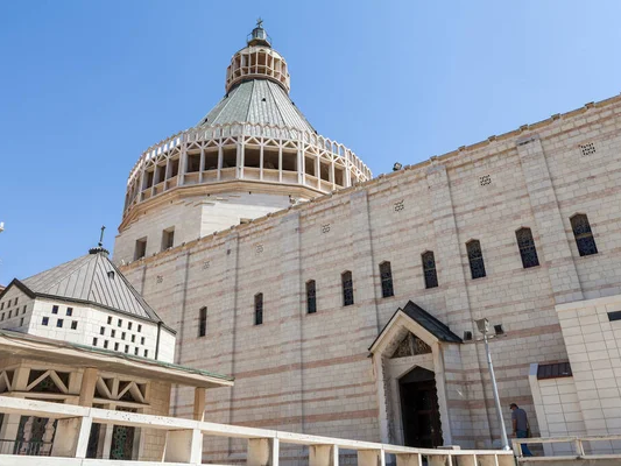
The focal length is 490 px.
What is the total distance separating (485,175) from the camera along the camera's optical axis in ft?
70.1

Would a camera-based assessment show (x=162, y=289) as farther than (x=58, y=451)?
Yes

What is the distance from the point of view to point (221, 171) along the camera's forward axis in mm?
35919

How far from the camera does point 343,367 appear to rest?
70.6 feet

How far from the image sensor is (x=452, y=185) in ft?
72.3

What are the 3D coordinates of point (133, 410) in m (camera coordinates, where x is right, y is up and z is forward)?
(-5.89, -5.90, 16.16)

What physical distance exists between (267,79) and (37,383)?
42955 millimetres

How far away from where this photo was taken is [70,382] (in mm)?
14738

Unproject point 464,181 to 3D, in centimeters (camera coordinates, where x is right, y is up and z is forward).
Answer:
(680, 230, 2180)

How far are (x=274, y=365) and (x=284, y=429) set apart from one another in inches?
117

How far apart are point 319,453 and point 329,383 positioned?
1395 centimetres

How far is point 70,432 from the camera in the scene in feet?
17.9

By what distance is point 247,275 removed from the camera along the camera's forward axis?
26895mm

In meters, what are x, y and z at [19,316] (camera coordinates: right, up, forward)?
(-9.48, -2.71, 15.75)

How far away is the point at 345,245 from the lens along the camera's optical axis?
24066mm

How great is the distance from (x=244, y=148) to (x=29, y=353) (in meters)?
25.8

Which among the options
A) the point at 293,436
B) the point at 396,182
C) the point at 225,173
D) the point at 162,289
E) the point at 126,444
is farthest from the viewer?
the point at 225,173

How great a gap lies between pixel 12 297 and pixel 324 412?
13.0 meters

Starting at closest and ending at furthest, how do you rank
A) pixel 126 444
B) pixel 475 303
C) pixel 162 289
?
pixel 126 444 → pixel 475 303 → pixel 162 289

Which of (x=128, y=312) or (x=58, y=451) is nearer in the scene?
(x=58, y=451)

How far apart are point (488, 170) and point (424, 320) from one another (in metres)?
7.28

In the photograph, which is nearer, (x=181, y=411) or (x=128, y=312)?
(x=128, y=312)

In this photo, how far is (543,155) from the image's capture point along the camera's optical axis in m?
20.2
